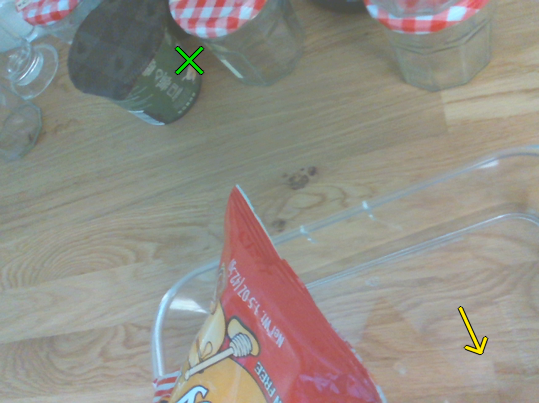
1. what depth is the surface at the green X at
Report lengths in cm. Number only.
45.0
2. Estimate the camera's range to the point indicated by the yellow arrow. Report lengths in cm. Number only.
31.8
